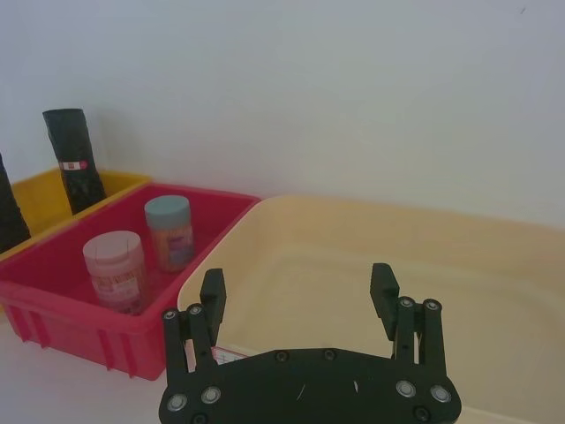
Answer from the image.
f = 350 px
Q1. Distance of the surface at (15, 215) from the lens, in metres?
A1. Approximately 0.386 m.

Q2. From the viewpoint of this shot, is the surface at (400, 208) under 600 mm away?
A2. yes

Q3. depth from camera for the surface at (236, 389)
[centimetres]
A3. About 10.6 cm.

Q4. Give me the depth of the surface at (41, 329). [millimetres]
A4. Maybe 291 mm.

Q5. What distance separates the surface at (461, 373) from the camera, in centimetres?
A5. About 29.4 cm from the camera.

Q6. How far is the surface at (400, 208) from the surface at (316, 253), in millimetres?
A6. Looks like 115 mm.

